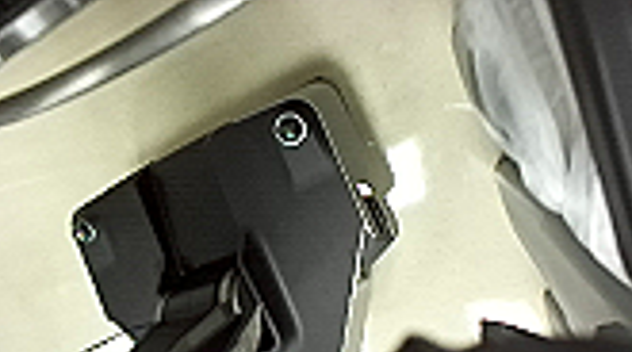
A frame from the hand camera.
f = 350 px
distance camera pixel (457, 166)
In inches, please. 30.8 in
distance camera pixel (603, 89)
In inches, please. 5.7 in
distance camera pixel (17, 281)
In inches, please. 50.2 in
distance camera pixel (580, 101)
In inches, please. 6.2 in
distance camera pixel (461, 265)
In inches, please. 32.8 in
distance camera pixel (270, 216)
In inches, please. 23.9 in
